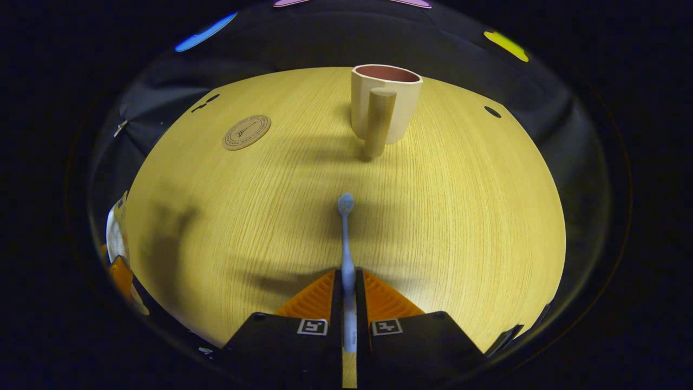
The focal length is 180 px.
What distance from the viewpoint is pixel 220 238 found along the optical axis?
0.160 metres

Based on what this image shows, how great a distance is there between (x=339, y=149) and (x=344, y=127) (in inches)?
2.09

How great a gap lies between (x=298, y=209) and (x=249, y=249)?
0.074 metres

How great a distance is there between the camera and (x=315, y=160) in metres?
0.204

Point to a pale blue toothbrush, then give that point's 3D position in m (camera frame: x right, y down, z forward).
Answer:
(345, 239), at (-0.002, 0.042, 0.158)

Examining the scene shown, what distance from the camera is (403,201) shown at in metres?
0.177

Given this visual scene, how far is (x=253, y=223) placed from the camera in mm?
169

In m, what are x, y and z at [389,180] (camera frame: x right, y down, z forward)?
(0.047, -0.024, 0.189)

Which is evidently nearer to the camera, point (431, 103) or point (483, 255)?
point (483, 255)

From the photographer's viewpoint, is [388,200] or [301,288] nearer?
[301,288]

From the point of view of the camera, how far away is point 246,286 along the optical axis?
13.6cm

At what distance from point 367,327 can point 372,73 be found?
28.0 centimetres

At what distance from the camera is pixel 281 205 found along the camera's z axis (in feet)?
0.583

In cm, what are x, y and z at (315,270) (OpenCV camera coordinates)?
(-2.9, 7.4, 14.7)

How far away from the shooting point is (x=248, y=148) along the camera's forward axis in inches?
8.73

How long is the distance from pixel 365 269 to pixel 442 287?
83 millimetres

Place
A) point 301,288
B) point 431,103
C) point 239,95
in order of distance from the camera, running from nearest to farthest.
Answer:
1. point 301,288
2. point 431,103
3. point 239,95

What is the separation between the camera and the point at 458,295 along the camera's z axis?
4.98 inches

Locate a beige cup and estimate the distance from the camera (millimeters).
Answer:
(387, 105), 118 millimeters
